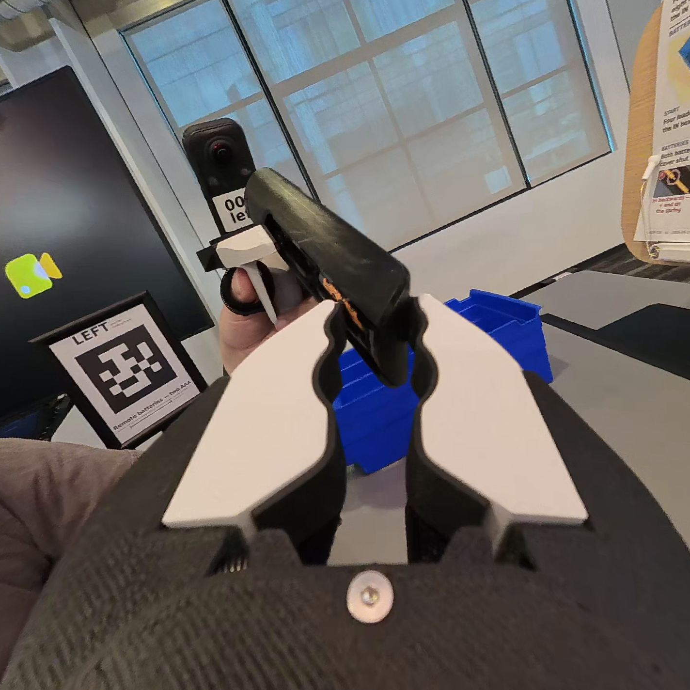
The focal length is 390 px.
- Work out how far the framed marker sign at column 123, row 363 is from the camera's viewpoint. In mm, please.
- About 956 millimetres.
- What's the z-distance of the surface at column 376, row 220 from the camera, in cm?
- Maybe 293.0 centimetres.
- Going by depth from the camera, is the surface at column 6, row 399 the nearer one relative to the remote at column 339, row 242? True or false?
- False.
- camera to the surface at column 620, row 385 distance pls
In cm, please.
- Depth: 41.1 centimetres.
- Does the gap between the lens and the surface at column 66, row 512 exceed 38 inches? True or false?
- False.
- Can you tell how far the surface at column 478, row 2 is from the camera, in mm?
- Around 2547 millimetres.
